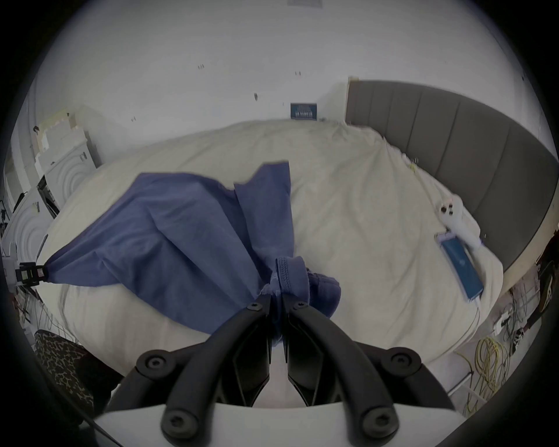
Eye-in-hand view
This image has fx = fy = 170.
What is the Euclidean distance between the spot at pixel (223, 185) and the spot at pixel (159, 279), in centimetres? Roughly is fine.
22
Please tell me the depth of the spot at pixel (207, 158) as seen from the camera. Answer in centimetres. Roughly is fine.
48
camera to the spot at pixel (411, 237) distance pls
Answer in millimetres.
230
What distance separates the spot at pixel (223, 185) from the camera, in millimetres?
328
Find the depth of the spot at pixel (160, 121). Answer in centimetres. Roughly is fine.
84
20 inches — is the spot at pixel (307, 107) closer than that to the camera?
No
